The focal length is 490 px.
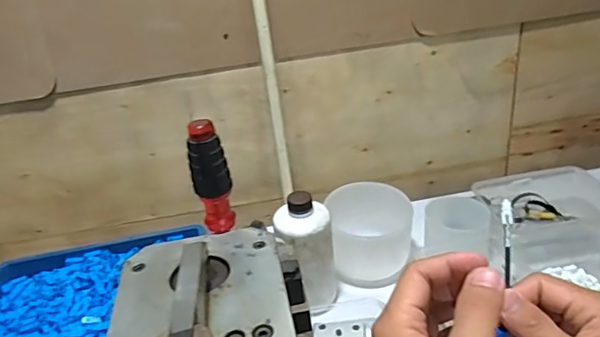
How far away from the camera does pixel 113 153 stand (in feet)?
2.83

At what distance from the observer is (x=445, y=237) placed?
0.70 meters

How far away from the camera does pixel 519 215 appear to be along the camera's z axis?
74.7 centimetres

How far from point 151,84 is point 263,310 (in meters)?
0.55

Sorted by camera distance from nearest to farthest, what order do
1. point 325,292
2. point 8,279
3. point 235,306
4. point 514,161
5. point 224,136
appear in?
point 235,306
point 325,292
point 8,279
point 224,136
point 514,161

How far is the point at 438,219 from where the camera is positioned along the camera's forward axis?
0.70 m

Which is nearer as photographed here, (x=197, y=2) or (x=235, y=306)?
(x=235, y=306)

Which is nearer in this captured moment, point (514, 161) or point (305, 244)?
point (305, 244)

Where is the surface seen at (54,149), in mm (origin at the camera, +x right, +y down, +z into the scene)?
(-417, -32, 826)

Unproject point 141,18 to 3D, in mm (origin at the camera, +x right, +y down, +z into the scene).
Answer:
(-249, -236, 767)

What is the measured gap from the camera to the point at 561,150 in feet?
3.33

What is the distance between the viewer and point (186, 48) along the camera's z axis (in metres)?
0.79

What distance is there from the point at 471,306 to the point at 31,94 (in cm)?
75.1

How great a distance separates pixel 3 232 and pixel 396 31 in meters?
0.79

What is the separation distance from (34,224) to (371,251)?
0.62 m

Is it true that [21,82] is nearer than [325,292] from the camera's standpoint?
No

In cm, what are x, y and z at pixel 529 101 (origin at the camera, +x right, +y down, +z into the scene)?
(43.9, -12.8, 95.2)

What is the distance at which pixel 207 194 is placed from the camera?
441 millimetres

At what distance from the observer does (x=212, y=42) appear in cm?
79.2

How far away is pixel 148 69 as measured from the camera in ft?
2.61

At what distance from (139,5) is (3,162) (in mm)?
350

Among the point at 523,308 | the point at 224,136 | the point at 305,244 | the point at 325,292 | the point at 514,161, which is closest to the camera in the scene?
the point at 523,308

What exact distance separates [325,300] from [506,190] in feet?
1.11
